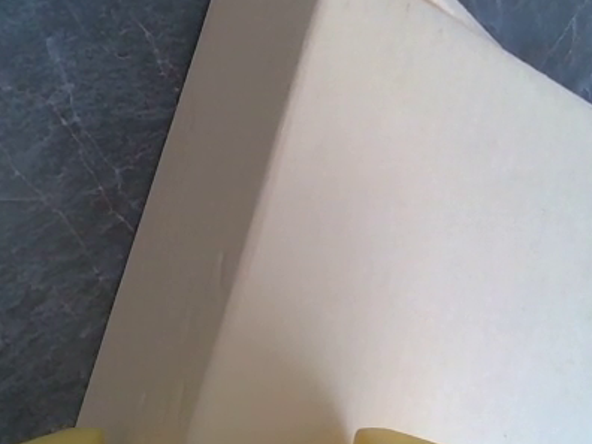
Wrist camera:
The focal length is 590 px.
Prompt: What's the distance to the paper box at (422, 222) from the camera position?
Response: Approx. 0.100 m

Prompt: How big is the depth gap between the surface at (512, 254) and the surface at (239, 375)?
Response: Approx. 0.031 m

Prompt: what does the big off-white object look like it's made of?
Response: cardboard or paper, it seems

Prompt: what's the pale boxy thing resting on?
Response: it's resting on a dark grey surface with a veined, marble-like pattern.

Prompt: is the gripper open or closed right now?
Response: it's open

